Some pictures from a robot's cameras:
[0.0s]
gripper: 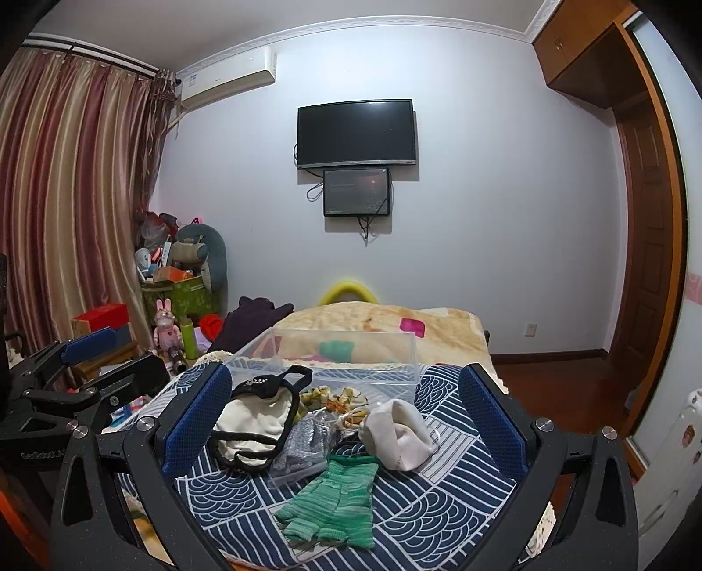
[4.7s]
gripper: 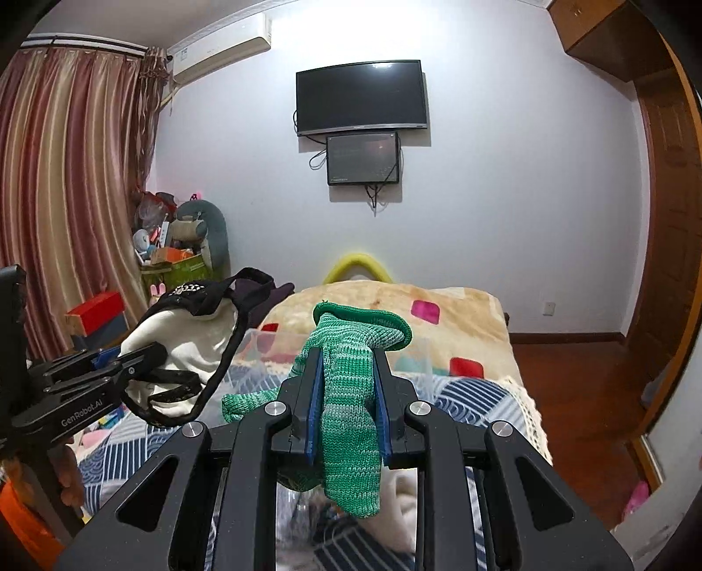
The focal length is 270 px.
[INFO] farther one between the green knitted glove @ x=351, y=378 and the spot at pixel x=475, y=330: The spot at pixel x=475, y=330.
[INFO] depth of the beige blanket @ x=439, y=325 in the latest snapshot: 71 centimetres.
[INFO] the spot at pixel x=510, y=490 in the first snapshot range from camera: 17 centimetres.
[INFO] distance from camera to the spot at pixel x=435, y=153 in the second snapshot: 128 centimetres.
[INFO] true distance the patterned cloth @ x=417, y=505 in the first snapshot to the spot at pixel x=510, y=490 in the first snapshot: 9 centimetres.
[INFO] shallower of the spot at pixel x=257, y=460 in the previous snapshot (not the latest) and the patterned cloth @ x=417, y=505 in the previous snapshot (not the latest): The patterned cloth @ x=417, y=505 in the previous snapshot (not the latest).
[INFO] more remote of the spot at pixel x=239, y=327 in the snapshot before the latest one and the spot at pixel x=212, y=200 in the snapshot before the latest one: The spot at pixel x=212, y=200 in the snapshot before the latest one.
